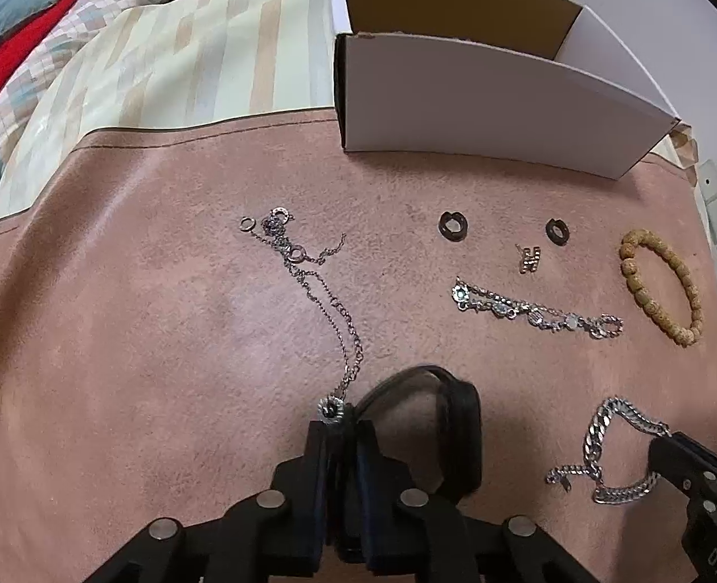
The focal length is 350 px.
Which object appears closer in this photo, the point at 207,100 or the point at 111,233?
the point at 111,233

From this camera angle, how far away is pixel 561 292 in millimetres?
146

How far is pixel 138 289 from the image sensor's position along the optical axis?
13.7cm

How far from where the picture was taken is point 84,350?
126 millimetres

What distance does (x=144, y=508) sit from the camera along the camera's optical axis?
10.8cm

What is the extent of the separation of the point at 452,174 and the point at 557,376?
106mm

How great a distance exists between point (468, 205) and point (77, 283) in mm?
197

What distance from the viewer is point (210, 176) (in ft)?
0.51

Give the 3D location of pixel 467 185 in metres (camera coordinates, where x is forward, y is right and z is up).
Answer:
(0.160, 0.053, 0.053)

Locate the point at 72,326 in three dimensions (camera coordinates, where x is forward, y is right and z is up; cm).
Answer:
(12.9, -14.0, -1.2)

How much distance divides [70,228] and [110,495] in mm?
137

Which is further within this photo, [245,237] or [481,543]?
[245,237]

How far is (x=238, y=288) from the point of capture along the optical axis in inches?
5.48

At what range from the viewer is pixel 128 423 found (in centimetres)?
11.9

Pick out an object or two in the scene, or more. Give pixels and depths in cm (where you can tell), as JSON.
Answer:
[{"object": "black bangle", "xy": [455, 431]}, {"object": "thin chain necklace", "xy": [330, 317]}, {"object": "open box", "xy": [494, 106], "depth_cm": 13.1}, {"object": "pink mat", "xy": [136, 351], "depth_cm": 12.8}]

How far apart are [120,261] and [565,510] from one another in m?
0.24

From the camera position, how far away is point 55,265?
13.3 cm
